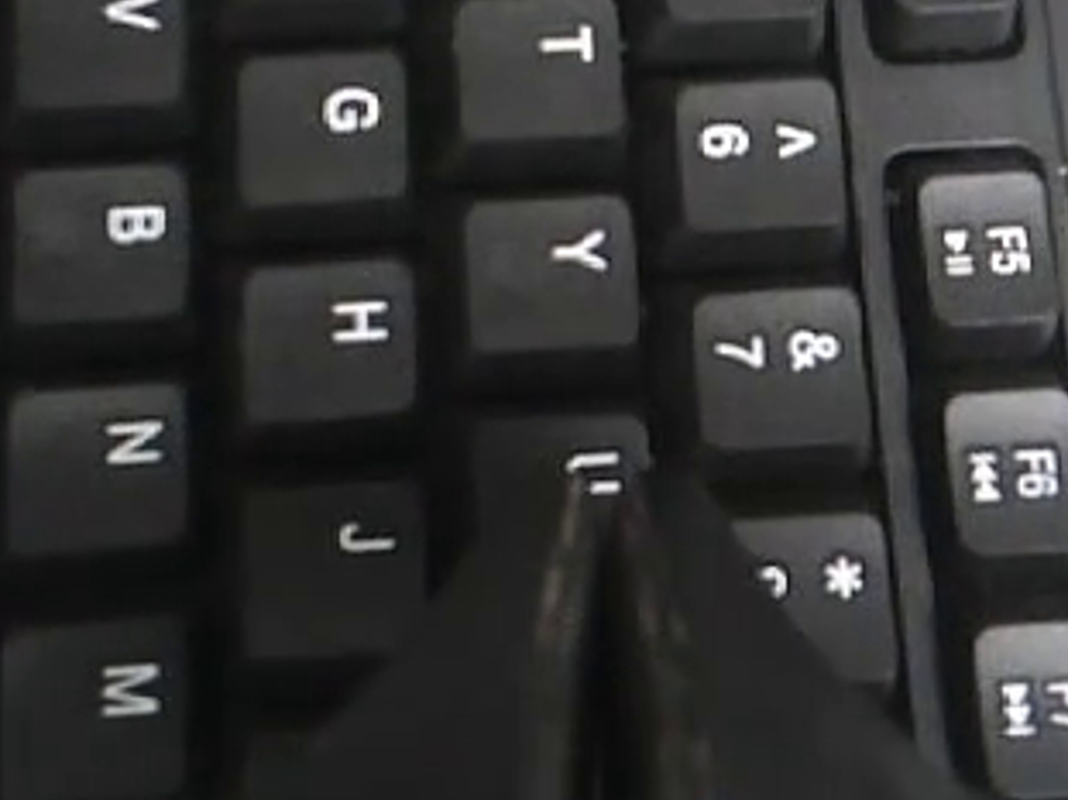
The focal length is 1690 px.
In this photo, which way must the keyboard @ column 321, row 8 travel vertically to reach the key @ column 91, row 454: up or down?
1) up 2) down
2)
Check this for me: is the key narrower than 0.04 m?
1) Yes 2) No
1)
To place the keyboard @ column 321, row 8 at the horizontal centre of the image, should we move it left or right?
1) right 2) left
1)
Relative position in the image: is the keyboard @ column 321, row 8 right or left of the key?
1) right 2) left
1)
